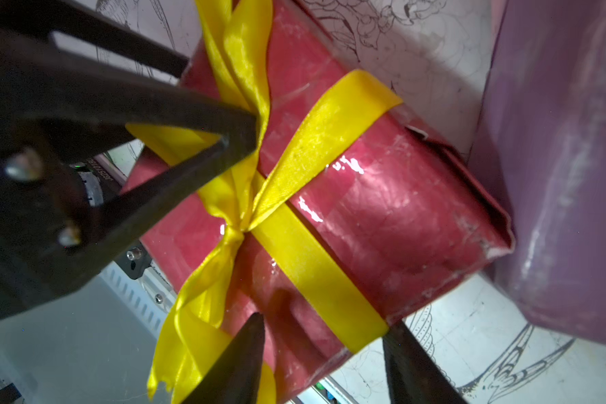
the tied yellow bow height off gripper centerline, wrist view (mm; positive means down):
+7
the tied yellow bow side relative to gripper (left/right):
left
